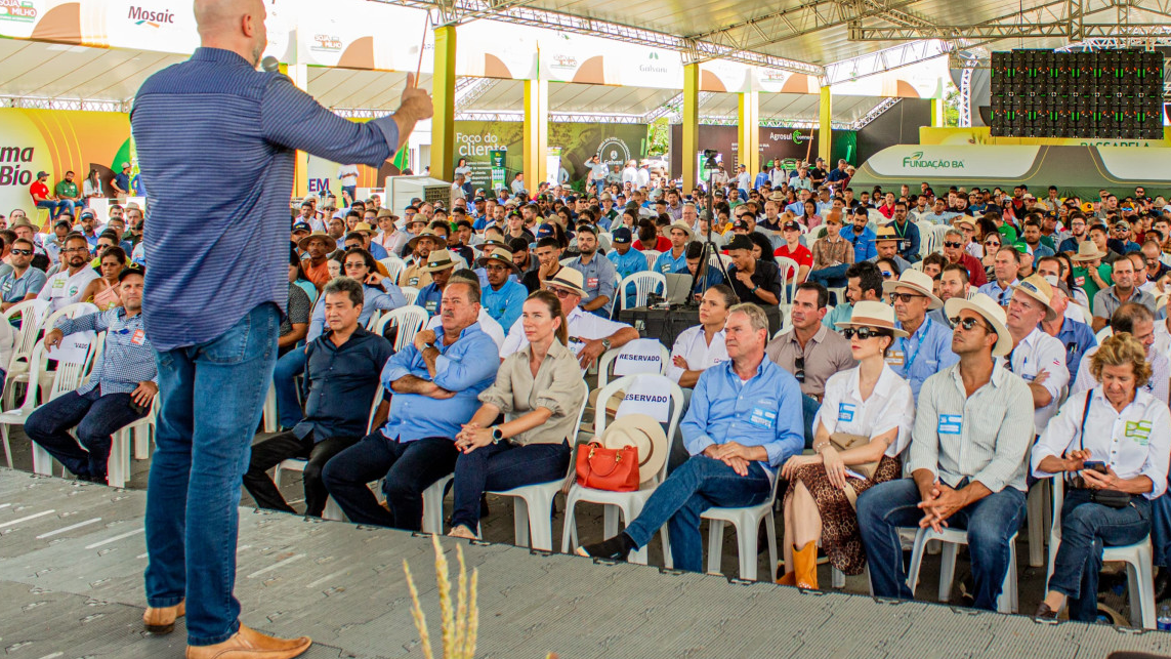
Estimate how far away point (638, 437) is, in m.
3.891
